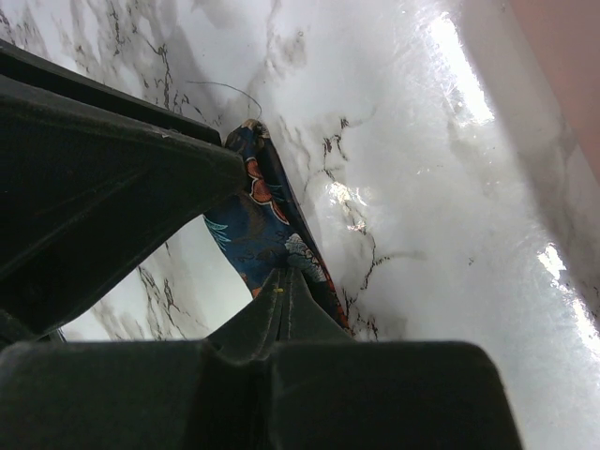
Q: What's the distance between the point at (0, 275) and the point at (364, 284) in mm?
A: 112
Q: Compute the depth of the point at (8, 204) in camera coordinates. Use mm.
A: 84
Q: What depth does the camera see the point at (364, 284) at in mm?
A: 144
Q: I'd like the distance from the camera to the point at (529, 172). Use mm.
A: 115
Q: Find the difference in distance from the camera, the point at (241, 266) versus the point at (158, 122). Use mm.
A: 24
